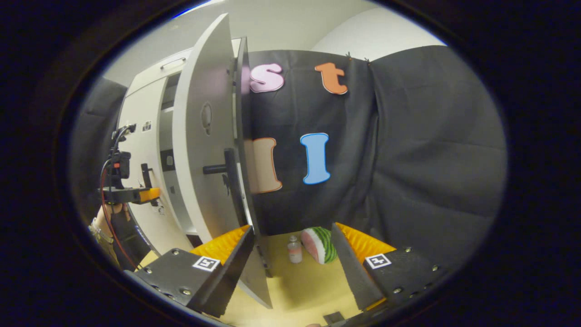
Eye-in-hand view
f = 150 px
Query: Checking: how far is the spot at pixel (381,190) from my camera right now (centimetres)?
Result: 64.1 centimetres
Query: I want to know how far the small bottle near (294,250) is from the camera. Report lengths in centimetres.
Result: 48.0 centimetres
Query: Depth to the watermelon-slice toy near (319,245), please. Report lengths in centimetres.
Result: 44.3 centimetres
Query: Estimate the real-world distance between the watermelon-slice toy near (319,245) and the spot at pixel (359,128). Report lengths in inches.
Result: 24.0 inches
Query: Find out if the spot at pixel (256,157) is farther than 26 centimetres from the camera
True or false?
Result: true
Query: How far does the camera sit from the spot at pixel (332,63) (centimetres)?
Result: 58.7 centimetres
